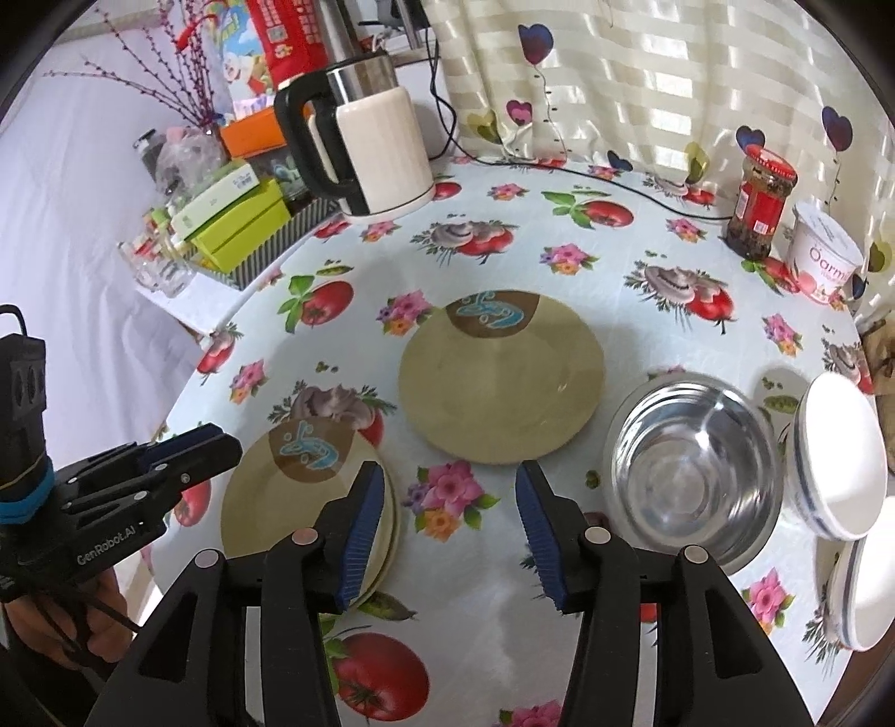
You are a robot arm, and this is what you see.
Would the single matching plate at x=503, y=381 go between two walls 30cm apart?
yes

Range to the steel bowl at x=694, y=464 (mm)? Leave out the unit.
184

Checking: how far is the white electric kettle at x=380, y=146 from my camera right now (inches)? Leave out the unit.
13.7

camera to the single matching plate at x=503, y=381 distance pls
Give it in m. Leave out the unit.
0.247

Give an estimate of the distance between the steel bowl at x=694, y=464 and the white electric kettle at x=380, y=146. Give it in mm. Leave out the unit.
457

